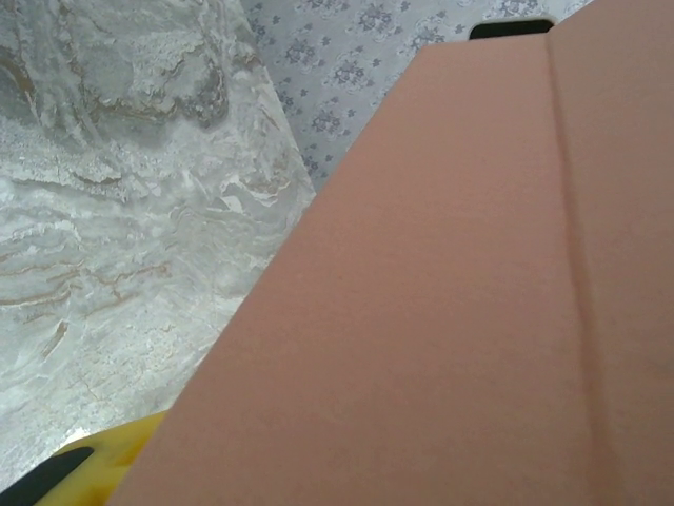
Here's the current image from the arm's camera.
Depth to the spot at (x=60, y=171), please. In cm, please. 27.8 centimeters
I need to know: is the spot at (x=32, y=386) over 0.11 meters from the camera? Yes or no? yes
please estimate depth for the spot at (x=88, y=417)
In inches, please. 10.2 inches
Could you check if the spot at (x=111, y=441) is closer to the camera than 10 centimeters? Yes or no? yes
